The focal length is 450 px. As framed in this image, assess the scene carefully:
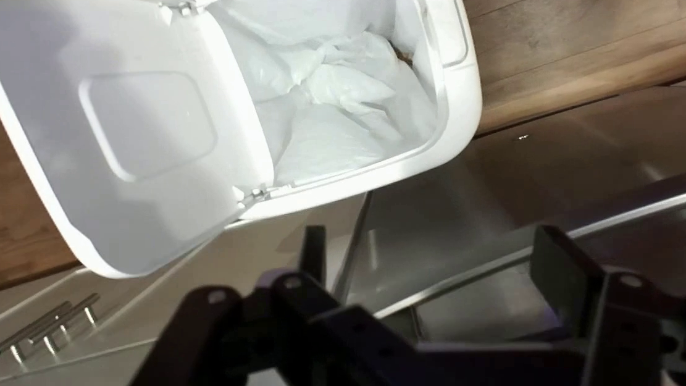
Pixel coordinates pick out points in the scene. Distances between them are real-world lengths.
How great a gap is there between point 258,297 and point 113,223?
1.051 ft

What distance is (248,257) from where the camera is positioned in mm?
733

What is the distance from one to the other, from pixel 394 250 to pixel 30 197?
1.217 metres

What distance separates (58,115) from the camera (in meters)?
0.373

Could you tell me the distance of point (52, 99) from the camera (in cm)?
37.1

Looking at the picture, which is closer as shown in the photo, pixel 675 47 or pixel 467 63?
pixel 467 63

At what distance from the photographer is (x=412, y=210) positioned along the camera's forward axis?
0.686 meters

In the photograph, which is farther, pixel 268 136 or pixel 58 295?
pixel 58 295

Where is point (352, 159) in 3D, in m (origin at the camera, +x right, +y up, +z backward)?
(0.014, 0.046, -0.625)

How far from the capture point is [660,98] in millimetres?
818

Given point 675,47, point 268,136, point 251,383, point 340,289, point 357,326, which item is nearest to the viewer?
point 357,326

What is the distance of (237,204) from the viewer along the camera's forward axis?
568 millimetres

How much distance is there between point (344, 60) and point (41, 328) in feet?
2.117

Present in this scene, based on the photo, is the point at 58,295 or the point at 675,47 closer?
the point at 58,295

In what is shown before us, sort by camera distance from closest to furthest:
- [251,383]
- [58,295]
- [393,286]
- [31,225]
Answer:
[251,383], [393,286], [58,295], [31,225]

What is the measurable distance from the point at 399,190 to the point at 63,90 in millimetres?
573

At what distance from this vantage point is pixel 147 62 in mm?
490

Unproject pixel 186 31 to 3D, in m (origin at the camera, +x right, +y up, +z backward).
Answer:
(-0.190, 0.197, -0.561)

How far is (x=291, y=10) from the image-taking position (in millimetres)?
658

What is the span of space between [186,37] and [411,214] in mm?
385

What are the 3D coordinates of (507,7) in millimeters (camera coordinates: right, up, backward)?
(373, 420, -1031)

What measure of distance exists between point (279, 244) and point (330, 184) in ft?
0.691

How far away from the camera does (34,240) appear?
1335 millimetres
